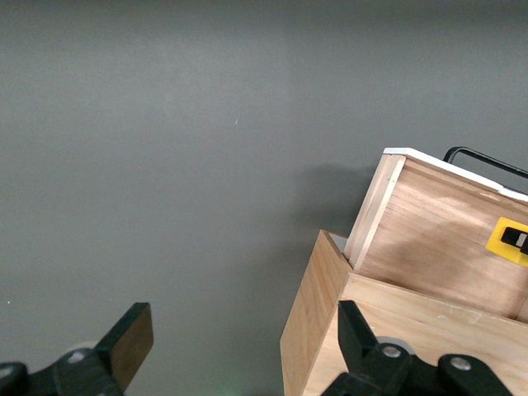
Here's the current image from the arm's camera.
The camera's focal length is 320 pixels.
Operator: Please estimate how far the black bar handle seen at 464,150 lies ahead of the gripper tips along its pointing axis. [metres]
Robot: 0.291 metres
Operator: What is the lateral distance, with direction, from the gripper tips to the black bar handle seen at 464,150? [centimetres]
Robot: right 28.7 centimetres
